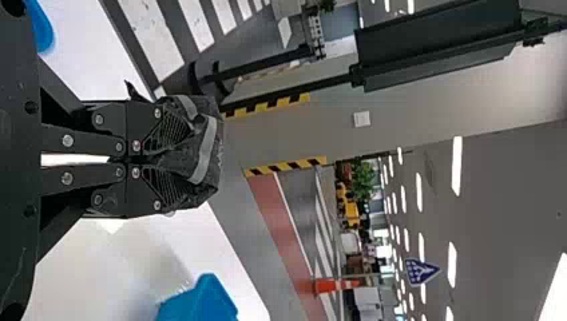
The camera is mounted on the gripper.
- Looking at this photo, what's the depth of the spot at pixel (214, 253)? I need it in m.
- 0.57 metres.
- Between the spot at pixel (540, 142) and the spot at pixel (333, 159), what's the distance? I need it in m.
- 2.18 metres.
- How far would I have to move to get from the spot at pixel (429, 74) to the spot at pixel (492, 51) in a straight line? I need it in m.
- 0.29 metres.
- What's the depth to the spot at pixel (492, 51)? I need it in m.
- 1.40 metres.
